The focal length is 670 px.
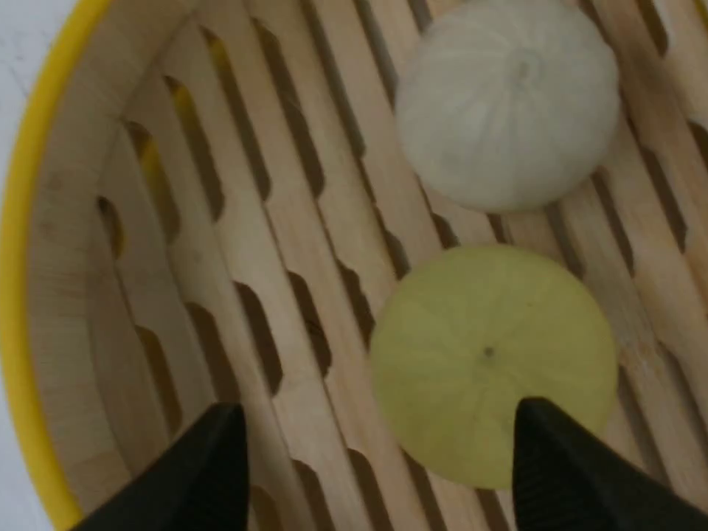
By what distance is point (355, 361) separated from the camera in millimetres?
190

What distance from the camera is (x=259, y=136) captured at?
0.200 m

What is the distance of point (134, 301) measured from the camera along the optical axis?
0.191 metres

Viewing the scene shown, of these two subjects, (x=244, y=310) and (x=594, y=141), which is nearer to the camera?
(x=594, y=141)

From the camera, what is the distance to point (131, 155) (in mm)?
192

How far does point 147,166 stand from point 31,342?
0.205 ft

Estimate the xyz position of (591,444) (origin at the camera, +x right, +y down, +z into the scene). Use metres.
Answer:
(0.034, 0.026, 0.096)

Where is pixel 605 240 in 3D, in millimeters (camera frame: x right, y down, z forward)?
(69, -7, 184)

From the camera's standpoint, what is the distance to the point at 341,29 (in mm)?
204

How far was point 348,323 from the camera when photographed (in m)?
0.192

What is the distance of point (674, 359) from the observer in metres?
0.179

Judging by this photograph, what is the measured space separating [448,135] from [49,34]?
0.161m

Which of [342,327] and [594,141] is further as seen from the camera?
[342,327]

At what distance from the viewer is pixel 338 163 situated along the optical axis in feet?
0.653

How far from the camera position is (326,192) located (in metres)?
0.198

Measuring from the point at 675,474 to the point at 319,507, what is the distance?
0.095 m

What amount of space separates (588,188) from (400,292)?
6.3 cm

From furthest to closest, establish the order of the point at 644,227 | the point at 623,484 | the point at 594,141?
the point at 644,227 → the point at 594,141 → the point at 623,484

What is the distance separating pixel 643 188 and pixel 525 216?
32mm

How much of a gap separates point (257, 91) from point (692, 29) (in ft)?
0.407

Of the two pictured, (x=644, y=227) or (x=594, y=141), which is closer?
(x=594, y=141)

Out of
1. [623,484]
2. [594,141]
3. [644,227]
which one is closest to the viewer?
[623,484]

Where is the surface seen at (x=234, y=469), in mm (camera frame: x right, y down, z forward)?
(-19, 33, 108)
